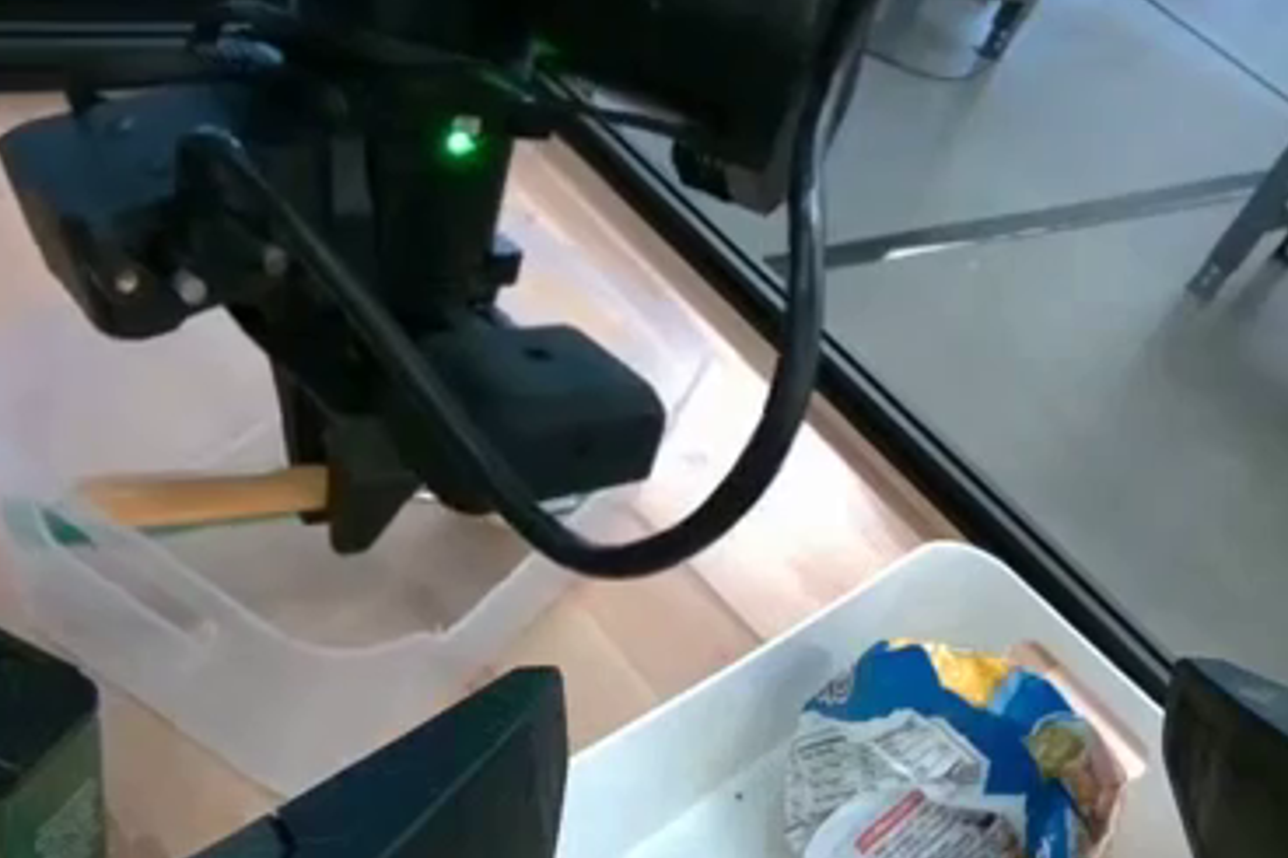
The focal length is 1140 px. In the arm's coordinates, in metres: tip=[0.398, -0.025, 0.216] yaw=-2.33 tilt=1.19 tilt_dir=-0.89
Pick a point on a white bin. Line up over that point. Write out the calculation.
White bin: pixel (722, 751)
Going straight down, the gripper lands: below the picture
Error right in the picture: about 0.034 m
Error up in the picture: about 0.146 m
Picture right, in the arm's axes = (cos(yaw), sin(yaw)) = (cos(-2.33), sin(-2.33)) = (-0.688, -0.725)
Picture up, in the arm's axes = (-sin(yaw), cos(yaw)) = (0.725, -0.688)
Move = error right * picture right + error up * picture up = 0.034 * (-0.688, -0.725) + 0.146 * (0.725, -0.688) = (0.082, -0.125) m
Goal = tip + move = (0.398, -0.025) + (0.082, -0.125) = (0.480, -0.150) m
Distance to move = sqrt(0.082^2 + (-0.125)^2) = 0.149 m
Lined up before the move (within 0.02 m)? 0.149 >= 0.02, so no
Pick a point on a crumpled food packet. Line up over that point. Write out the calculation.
Crumpled food packet: pixel (946, 828)
Going straight down, the gripper lands: below the picture
Error right in the picture: about 0.088 m
Error up in the picture: about 0.104 m
Picture right, in the arm's axes = (cos(yaw), sin(yaw)) = (cos(-2.33), sin(-2.33)) = (-0.688, -0.725)
Picture up, in the arm's axes = (-sin(yaw), cos(yaw)) = (0.725, -0.688)
Move = error right * picture right + error up * picture up = 0.088 * (-0.688, -0.725) + 0.104 * (0.725, -0.688) = (0.015, -0.135) m
Goal = tip + move = (0.398, -0.025) + (0.015, -0.135) = (0.413, -0.160) m
Distance to move = sqrt(0.015^2 + (-0.135)^2) = 0.136 m
Lined up before the move (within 0.02 m)? 0.136 >= 0.02, so no
